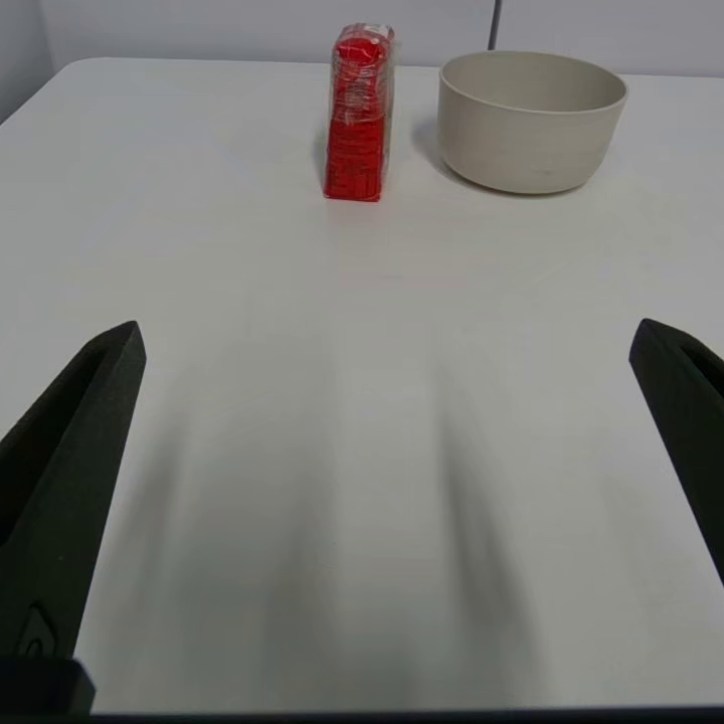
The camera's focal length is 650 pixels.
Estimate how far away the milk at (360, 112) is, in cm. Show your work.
Actual size ≈ 3.3 cm
Endpoints: (329, 110), (390, 114)
Apparent size = √((390 - 329)² + (114 - 110)²) = 61 px
Depth = focal length · actual size / apparent size = 650 · 3.3 / 61 = 35.2 cm
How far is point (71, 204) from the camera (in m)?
0.377
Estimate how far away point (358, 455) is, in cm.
23.9
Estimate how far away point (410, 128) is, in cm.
47.5
